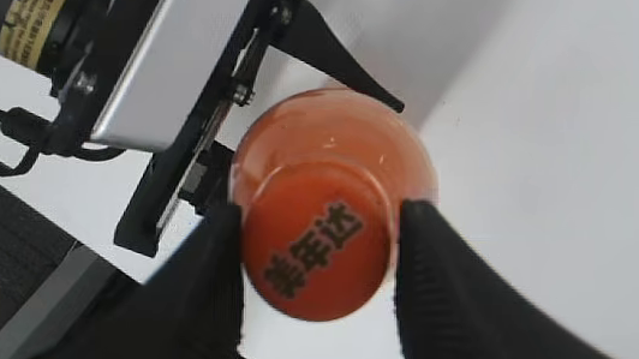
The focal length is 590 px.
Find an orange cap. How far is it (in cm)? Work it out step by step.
Location: (318, 237)
Edge pixels: (318, 161), (318, 319)
Apparent size = 319 - 161 = 158 px
Real size ≈ 3.0 cm
Distance = focal length × real size / apparent size = 590 × 3.0 / 158 = 11.2 cm
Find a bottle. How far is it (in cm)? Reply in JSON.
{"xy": [327, 166], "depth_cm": 11.3}
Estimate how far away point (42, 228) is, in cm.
128.2
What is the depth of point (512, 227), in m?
0.34
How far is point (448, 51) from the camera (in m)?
0.34
